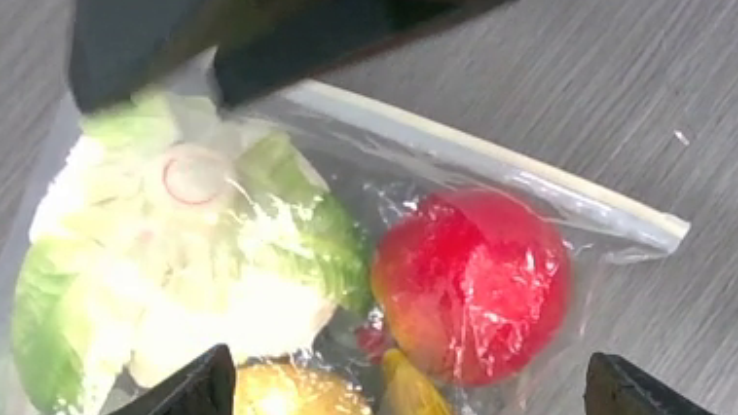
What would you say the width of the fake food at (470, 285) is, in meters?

0.067 m.

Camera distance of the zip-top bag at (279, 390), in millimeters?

248 mm.

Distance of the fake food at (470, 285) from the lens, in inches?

10.3 in.

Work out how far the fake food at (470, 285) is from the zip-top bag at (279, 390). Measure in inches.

2.8 in.

